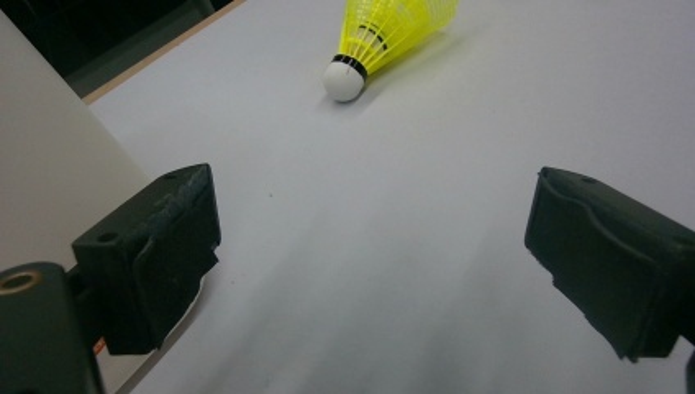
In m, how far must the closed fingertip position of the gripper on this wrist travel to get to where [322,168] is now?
0.102

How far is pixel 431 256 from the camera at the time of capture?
0.493ft

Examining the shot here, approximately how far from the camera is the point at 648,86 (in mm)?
185

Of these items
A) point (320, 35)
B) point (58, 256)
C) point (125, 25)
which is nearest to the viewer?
point (58, 256)

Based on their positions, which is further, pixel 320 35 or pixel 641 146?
pixel 320 35

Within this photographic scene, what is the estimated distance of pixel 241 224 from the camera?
192mm

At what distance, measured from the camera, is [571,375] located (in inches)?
4.33

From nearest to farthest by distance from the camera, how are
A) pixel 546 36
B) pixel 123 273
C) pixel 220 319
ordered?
pixel 123 273 → pixel 220 319 → pixel 546 36

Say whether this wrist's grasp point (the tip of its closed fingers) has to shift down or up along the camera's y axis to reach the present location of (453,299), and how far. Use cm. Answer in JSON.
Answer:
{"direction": "down", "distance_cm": 4.4}

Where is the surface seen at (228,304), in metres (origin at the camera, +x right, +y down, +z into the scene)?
(-0.054, 0.048, 0.160)

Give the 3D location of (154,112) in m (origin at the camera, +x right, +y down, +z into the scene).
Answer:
(-0.172, -0.076, 0.315)

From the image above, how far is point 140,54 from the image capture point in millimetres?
1543

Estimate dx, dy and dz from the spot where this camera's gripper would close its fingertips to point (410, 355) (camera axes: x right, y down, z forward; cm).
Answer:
(1.8, 6.1, 1.8)

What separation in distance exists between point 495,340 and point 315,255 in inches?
3.24

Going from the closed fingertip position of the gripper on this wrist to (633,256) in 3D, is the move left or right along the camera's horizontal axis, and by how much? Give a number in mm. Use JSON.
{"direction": "right", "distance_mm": 46}

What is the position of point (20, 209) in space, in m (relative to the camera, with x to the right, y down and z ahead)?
(-0.102, 0.004, 0.110)

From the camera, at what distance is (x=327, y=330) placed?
0.140 meters

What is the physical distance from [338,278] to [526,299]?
74 mm

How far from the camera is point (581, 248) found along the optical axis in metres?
0.075

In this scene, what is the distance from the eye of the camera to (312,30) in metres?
0.352

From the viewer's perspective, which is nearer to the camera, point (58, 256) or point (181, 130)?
point (58, 256)

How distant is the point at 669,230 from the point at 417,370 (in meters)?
0.087

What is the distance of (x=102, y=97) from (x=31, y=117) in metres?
0.320

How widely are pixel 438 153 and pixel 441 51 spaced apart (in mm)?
113

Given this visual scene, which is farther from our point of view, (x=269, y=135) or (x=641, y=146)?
(x=269, y=135)

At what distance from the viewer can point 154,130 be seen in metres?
0.291

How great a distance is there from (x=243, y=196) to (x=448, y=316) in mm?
132
